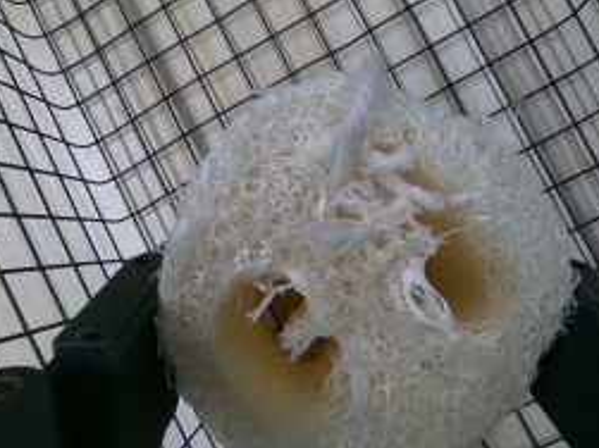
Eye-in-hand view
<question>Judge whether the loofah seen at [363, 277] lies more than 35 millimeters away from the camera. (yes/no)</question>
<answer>Yes</answer>
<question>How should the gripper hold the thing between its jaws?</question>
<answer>Squeeze it gently around its outer sides so the fibrous body isn't crushed.</answer>
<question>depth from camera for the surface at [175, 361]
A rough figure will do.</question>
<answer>Approx. 74 millimeters</answer>
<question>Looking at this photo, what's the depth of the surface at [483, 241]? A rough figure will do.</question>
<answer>Approx. 67 millimeters</answer>
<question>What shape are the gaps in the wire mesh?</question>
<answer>Roughly rectangular</answer>
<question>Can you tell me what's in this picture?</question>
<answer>A pale, fibrous loofah with hollow openings and a white string sits between dark gripper jaws, with a black wire basket behind it.</answer>
